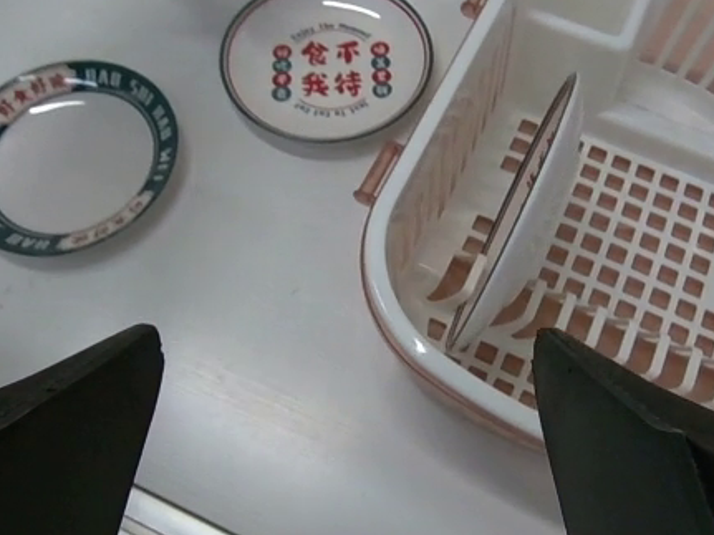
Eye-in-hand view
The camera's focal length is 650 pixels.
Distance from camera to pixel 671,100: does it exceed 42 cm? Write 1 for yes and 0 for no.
1
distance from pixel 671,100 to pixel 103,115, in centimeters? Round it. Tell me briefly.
That's roughly 52 cm.
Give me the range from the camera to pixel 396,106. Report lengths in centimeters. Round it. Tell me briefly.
Estimated at 61 cm.
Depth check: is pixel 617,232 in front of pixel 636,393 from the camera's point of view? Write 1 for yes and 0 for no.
0
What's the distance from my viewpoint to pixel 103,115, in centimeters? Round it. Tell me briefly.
It's roughly 60 cm from the lens.
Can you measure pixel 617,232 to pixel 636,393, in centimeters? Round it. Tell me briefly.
Best guess: 48 cm.
